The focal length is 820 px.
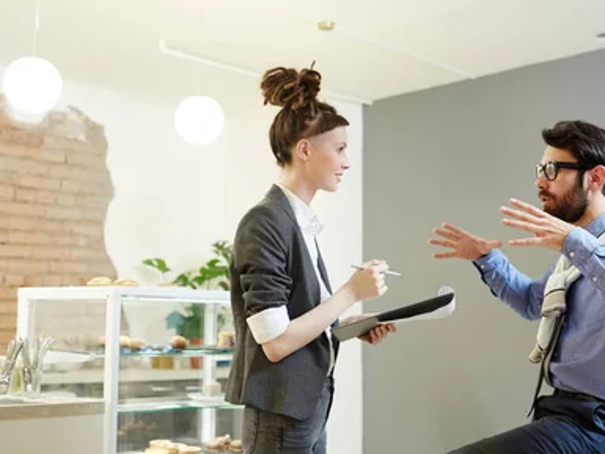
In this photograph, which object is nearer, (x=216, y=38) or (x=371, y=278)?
(x=371, y=278)

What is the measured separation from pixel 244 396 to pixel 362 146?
3.92 metres

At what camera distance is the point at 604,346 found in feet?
5.70

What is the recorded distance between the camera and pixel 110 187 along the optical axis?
17.5 feet

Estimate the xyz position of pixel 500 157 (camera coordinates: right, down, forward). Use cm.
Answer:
(115, -40, 467)

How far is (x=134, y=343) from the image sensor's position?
310 centimetres

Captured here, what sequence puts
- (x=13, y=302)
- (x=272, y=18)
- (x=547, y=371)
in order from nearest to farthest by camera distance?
(x=547, y=371)
(x=272, y=18)
(x=13, y=302)

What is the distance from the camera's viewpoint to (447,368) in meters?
4.81

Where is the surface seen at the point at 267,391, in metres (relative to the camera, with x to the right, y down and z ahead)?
(-0.08, 0.36, 1.78)

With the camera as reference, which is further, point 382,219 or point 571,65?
point 382,219

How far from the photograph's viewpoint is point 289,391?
177 centimetres

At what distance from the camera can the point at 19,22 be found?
4.24 meters

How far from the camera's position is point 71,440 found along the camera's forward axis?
2847 mm

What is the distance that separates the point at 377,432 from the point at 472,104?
217 cm

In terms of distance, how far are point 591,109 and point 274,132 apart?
2764mm

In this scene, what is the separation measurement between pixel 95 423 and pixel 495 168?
275 centimetres

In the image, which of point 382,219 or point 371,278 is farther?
point 382,219

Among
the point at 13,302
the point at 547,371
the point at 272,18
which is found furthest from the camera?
the point at 13,302

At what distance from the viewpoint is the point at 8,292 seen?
483cm

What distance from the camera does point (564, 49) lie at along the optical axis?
4.33 m

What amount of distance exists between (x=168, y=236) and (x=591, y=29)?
3.02 metres

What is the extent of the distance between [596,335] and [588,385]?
0.11m

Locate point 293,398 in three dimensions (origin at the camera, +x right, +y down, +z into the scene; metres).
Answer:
(-0.02, 0.37, 1.77)
